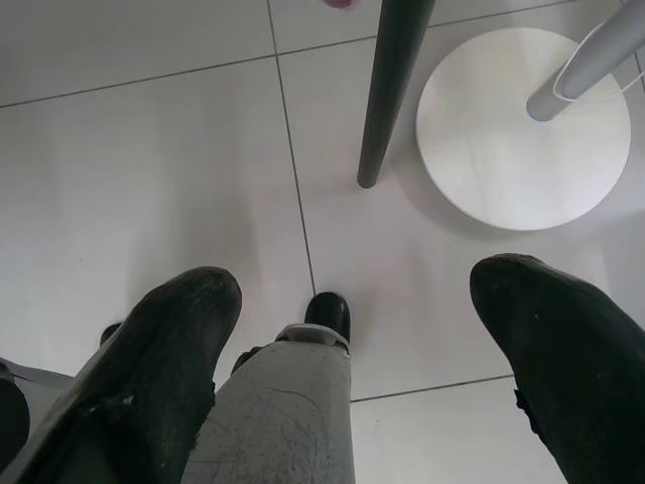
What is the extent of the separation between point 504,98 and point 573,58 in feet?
0.553

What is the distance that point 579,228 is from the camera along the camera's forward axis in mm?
623

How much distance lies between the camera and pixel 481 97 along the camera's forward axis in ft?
2.054

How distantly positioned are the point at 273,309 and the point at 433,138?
0.359 meters

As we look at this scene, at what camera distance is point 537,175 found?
1.963 ft

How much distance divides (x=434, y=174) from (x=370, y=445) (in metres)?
0.418

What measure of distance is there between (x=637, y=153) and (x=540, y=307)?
0.742 m

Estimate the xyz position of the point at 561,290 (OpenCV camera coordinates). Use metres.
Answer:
(0.044, 0.010, 0.075)

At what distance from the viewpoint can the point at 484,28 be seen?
655mm

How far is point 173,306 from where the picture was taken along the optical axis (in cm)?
7.4

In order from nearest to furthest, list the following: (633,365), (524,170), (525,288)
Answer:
(633,365)
(525,288)
(524,170)

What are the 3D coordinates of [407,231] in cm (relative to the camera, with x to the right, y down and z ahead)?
(13.4, -0.9, 64.0)

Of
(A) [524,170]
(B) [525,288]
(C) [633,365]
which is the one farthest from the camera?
(A) [524,170]

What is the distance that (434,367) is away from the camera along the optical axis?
616 millimetres

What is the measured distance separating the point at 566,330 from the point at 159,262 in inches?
25.60

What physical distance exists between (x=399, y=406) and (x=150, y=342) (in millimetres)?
620

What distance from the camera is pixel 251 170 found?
2.175 feet

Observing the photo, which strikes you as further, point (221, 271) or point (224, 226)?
point (224, 226)

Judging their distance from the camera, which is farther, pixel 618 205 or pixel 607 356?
pixel 618 205

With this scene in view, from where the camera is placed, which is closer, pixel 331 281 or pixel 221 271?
pixel 221 271

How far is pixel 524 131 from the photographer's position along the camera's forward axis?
1.994 ft

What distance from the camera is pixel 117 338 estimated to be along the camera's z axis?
6.6cm

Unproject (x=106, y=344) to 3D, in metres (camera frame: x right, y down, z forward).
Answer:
(-0.036, 0.018, 0.067)
